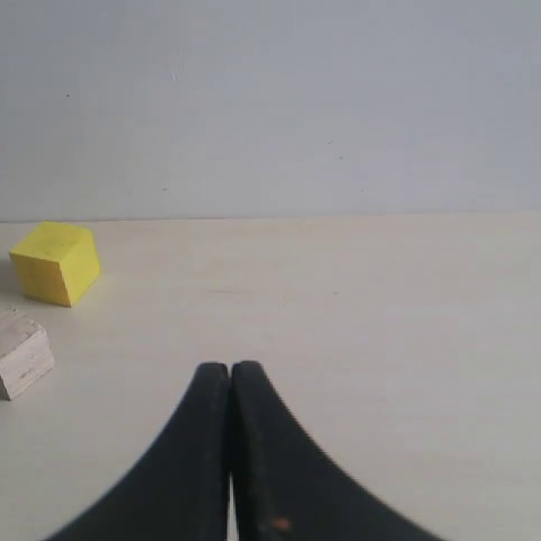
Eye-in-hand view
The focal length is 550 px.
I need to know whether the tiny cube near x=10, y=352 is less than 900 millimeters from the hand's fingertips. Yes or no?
Yes
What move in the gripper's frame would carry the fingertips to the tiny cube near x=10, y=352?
Left 175 millimeters, down 171 millimeters, forward 309 millimeters
